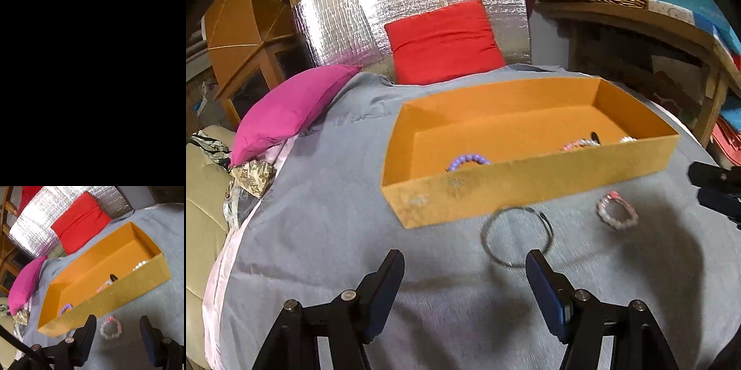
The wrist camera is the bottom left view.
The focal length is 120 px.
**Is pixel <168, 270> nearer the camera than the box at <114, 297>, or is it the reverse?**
Of pixel <168, 270> and the box at <114, 297>, the one in front from the camera's view is pixel <168, 270>.

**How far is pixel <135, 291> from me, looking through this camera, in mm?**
Measured from the camera, pixel <135, 291> is 193mm away.

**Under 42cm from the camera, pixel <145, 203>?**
No.

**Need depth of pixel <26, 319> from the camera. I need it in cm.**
Measured from the camera, pixel <26, 319> is 72.6cm away.

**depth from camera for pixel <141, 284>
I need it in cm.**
Pixel <141, 284> lies at roughly 18.3cm from the camera.

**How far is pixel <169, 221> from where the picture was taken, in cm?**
From the viewpoint of this photo, pixel <169, 221> is 26.6cm away.

